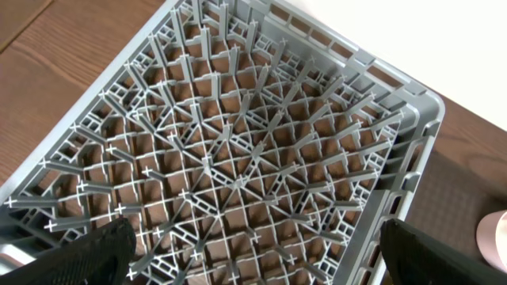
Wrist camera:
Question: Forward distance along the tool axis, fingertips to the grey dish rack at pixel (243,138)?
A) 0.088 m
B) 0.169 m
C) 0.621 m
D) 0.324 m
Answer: D

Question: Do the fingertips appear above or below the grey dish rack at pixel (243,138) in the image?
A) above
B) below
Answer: B

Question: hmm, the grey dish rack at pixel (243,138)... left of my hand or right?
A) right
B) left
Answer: B

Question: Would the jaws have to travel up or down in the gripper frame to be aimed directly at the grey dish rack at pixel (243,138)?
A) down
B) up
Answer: A

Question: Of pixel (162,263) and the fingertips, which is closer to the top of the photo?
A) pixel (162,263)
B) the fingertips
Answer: B

